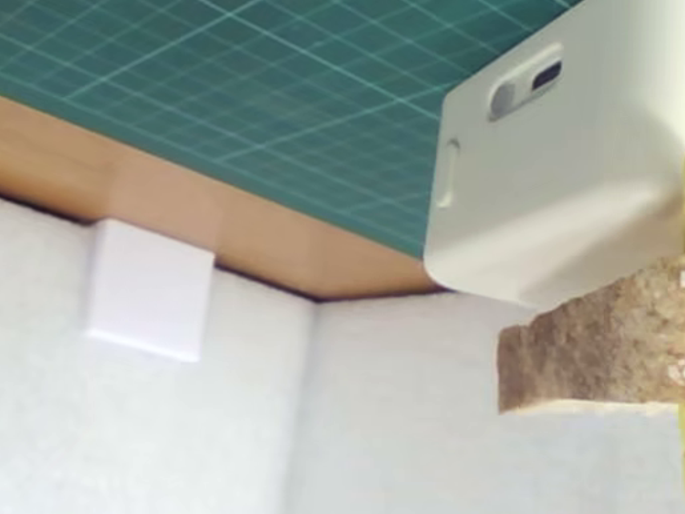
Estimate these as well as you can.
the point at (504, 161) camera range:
0.29 m
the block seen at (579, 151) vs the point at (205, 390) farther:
the point at (205, 390)
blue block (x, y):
no blue block in view
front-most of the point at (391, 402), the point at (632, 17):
the point at (632, 17)
